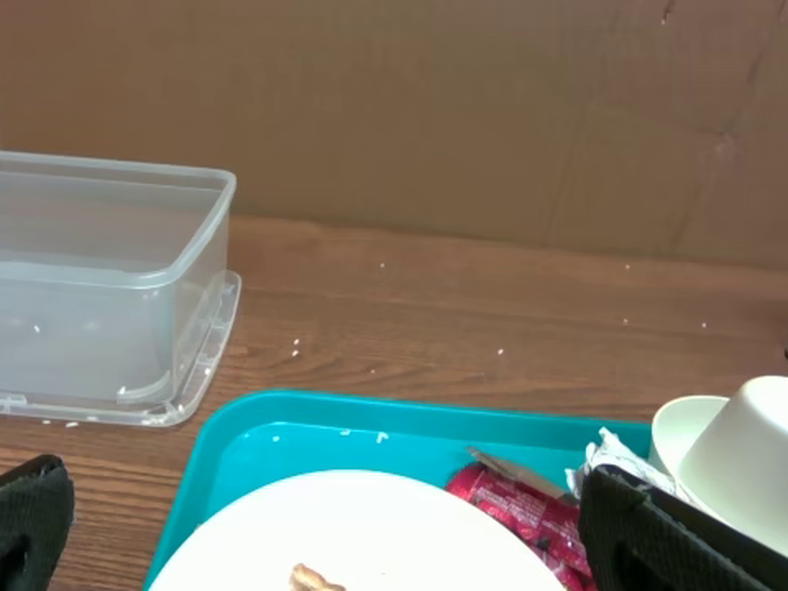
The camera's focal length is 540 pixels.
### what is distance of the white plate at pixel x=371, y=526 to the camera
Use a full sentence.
The range from the camera to the white plate at pixel x=371, y=526 is 26.1 centimetres.

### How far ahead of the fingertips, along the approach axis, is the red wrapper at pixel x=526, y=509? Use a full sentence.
For the fingertips to be even with the red wrapper at pixel x=526, y=509, the arm must advance 12.9 centimetres.

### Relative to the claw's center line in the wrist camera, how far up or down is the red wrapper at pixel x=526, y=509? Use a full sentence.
Looking through the wrist camera, the vertical separation between the gripper's forward line and the red wrapper at pixel x=526, y=509 is 14.9 centimetres down.

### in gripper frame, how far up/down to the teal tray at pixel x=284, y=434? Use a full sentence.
For the arm to point straight at the teal tray at pixel x=284, y=434, its up/down shift in the gripper frame is 14.9 centimetres down.

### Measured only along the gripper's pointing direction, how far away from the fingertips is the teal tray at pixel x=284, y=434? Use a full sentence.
The approach depth from the fingertips to the teal tray is about 18.8 centimetres.

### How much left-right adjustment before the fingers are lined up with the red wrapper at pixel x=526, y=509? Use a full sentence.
Seen from the wrist camera, the red wrapper at pixel x=526, y=509 is offset from the fingertips by 10.3 centimetres to the right.

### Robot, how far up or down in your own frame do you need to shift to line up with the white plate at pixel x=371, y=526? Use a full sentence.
The up/down move of the end effector in its own frame that lines it up with the white plate at pixel x=371, y=526 is 14.4 centimetres down.

